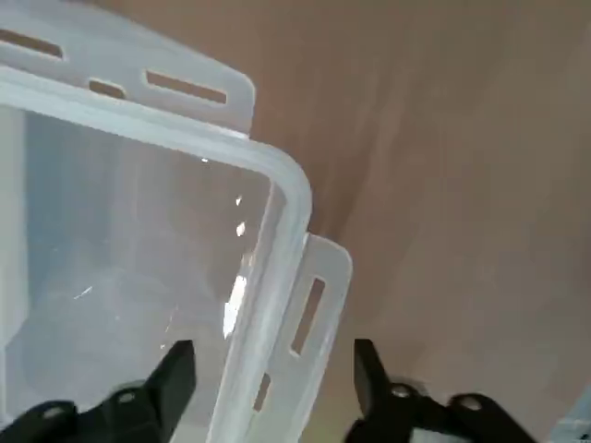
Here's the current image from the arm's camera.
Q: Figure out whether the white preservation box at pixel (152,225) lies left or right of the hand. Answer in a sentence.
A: To grasp the white preservation box at pixel (152,225), the jaws have to slide left.
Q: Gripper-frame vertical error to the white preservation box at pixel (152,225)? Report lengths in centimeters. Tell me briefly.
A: It's 4.0 centimeters up.
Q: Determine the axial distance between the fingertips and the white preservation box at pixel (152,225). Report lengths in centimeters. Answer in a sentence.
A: The fingertips would draw even with the white preservation box at pixel (152,225) after a forward move of 11.3 centimeters.
